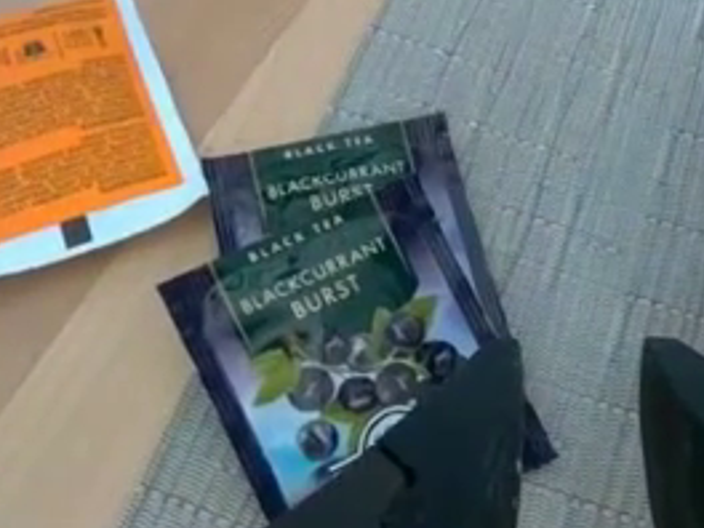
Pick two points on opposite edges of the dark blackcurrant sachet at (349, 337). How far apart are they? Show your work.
Real size ≈ 6.6 cm
Opposite edges: (215, 402), (467, 281)
Size in the image = √((467 - 215)² + (402 - 281)²) = 280 px
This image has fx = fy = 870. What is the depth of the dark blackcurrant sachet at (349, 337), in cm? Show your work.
Depth = focal length × real size / size in the image = 870 × 6.6 / 280 = 20.5 cm
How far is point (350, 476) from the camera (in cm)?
6.9
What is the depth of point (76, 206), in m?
0.213
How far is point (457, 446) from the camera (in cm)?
7.4
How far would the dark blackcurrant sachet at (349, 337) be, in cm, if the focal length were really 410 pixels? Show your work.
Depth = focal length × real size / size in the image = 410 × 6.6 / 280 = 9.7 cm
